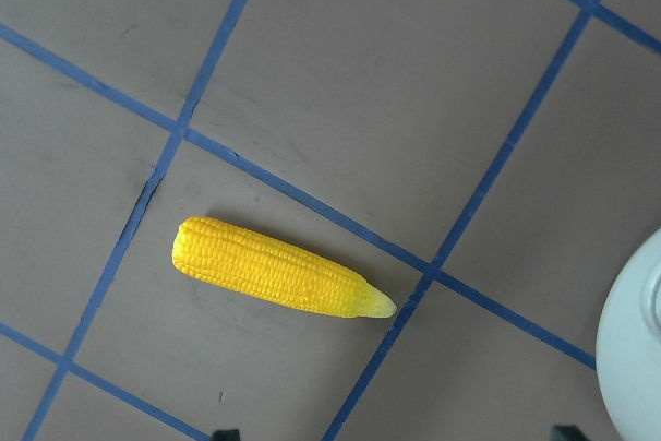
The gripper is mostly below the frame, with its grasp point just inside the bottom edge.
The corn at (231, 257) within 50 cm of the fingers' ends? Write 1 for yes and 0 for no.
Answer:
1
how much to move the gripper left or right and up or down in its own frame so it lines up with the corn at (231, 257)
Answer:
left by 10.4 cm, up by 3.4 cm
